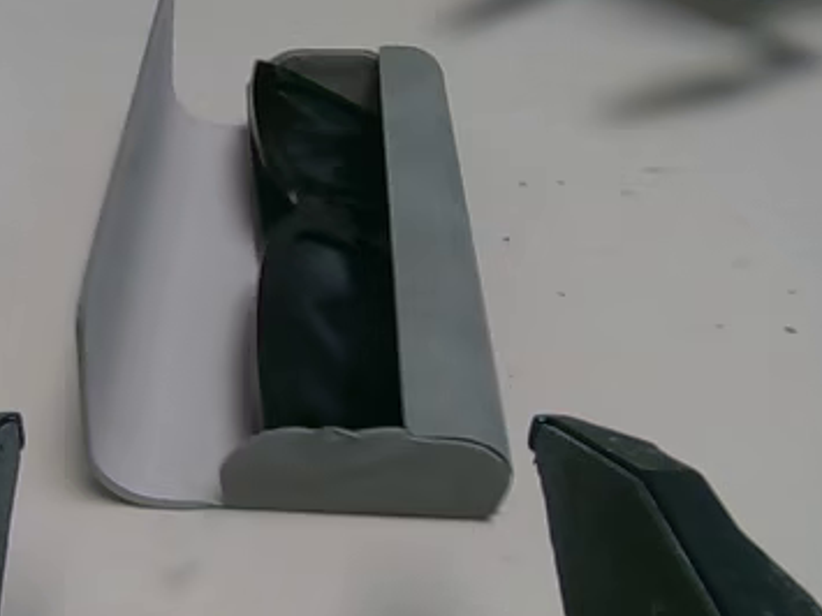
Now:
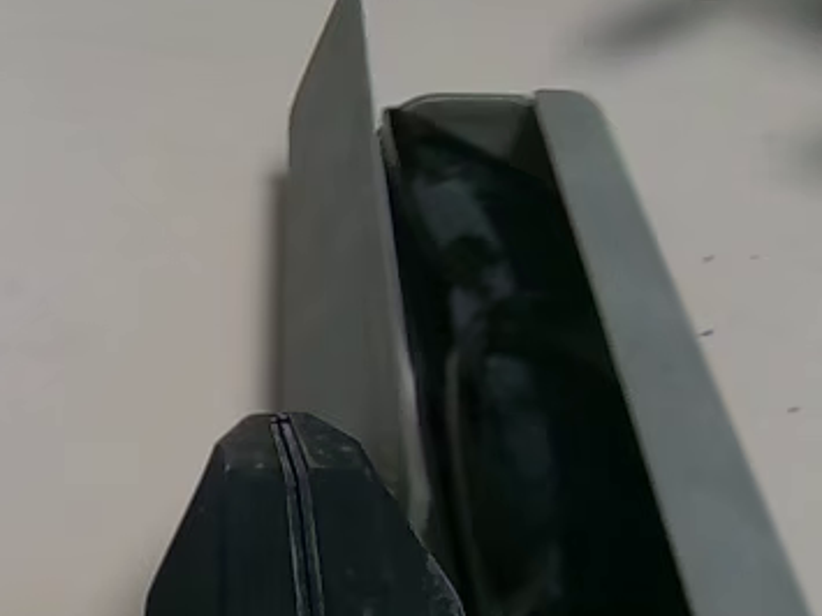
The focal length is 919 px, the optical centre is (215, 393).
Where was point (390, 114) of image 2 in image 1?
[259, 66]
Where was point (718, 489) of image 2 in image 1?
[448, 329]
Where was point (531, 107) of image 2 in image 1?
[376, 60]
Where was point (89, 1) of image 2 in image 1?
out of view
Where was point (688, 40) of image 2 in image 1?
[549, 11]
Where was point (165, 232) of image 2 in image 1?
[79, 168]
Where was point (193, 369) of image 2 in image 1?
hidden
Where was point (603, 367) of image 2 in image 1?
[384, 248]
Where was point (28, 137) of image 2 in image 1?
out of view
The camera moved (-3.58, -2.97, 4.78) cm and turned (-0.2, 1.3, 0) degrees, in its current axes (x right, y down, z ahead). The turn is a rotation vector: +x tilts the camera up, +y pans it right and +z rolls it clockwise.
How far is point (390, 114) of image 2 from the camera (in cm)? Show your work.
Match in image 1: (259, 66)
Lens distortion: small
Without the rotation = (259, 66) rotated by (0.2, -1.3, 0) degrees = (238, 63)
Parallax in x = 238 − 390 = -152 px
Pixels from centre = 238 − 215 = 23 px
Depth = (focal length × move right − pixels from centre × move ahead) ÷ parallax = (919 × (-3.58) − 23 × 4.78) ÷ (-152) = (-3290.02 − 109.94) ÷ (-152) = -3399.96 ÷ (-152) = 22.4 cm
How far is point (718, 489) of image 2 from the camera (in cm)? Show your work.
Match in image 1: (448, 329)
Lens distortion: small
Without the rotation = (448, 329) rotated by (0.2, -1.3, 0) degrees = (426, 326)
Parallax in x = 426 − 718 = -292 px
Pixels from centre = 426 − 215 = 211 px
Depth = (focal length × move right − pixels from centre × move ahead) ÷ parallax = (919 × (-3.58) − 211 × 4.78) ÷ (-292) = (-3290.02 − 1008.58) ÷ (-292) = -4298.6 ÷ (-292) = 14.7 cm
